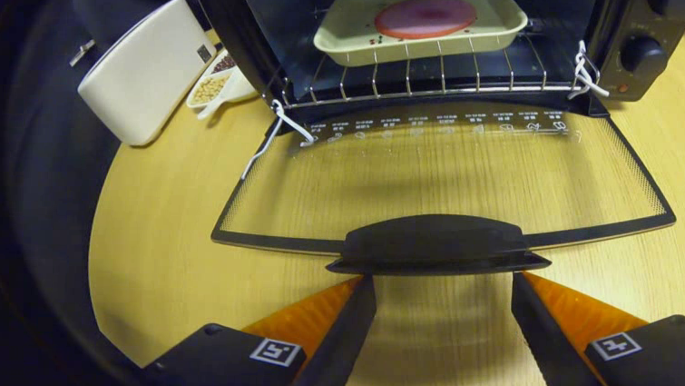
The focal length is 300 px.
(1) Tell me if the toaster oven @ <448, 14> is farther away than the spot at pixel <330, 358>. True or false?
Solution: true
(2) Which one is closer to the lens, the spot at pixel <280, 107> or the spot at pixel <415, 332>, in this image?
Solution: spot at pixel <415, 332>
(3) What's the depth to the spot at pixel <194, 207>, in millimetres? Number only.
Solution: 291
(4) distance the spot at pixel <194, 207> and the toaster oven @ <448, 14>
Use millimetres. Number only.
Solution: 312
